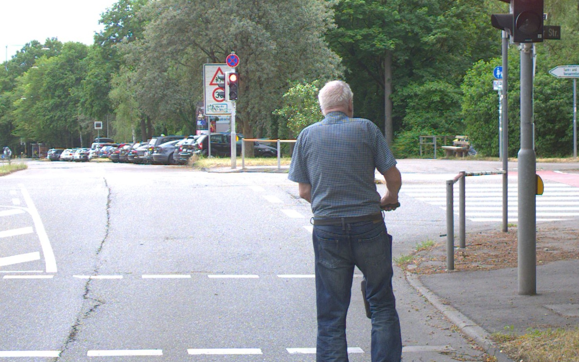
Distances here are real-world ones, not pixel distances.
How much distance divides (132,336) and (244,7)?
41.0 meters

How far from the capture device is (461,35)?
60761 mm

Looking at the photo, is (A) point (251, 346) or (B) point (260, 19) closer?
(A) point (251, 346)

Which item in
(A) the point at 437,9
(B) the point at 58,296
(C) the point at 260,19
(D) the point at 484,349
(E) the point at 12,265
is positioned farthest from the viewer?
(A) the point at 437,9

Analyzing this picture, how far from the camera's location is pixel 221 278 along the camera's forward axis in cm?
1438

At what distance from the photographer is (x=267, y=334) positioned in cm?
1053

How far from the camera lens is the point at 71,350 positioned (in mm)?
9721

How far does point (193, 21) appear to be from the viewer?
5309 centimetres

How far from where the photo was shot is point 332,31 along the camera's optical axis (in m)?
53.3

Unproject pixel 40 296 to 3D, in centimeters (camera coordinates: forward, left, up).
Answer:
(1306, 236, -108)

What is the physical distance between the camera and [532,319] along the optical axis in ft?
35.5

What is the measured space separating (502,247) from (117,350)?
28.3 feet

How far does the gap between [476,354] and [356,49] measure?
54338 millimetres

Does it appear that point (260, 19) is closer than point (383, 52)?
Yes

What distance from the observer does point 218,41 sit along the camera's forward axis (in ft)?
171

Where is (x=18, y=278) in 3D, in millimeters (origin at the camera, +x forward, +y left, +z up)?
(14139, 2775, -989)

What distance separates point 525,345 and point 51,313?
14.2 feet

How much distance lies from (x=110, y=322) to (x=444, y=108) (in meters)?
50.2

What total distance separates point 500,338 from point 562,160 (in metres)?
32.3

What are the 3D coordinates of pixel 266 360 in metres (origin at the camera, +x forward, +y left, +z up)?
(9.55, 0.16, -1.23)

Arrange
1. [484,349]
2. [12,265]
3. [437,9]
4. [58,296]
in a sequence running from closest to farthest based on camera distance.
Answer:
[484,349] < [58,296] < [12,265] < [437,9]

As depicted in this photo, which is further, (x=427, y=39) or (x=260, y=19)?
(x=427, y=39)

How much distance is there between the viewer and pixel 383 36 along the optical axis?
60445 millimetres
